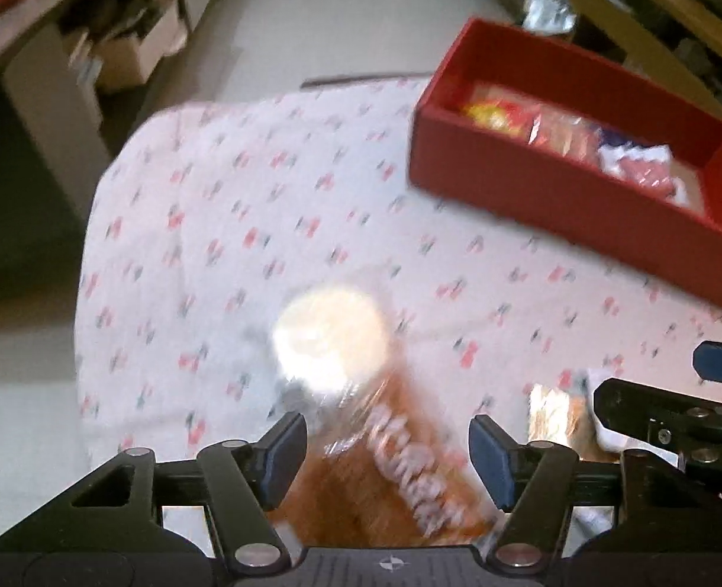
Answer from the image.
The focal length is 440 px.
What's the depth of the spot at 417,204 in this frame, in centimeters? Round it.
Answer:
30 centimeters
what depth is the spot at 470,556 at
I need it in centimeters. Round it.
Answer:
6 centimeters
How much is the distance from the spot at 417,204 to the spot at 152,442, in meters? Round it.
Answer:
0.23 meters
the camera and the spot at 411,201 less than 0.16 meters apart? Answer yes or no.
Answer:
No
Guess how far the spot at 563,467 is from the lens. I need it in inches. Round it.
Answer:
3 inches
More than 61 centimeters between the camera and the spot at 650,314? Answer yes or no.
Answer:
No
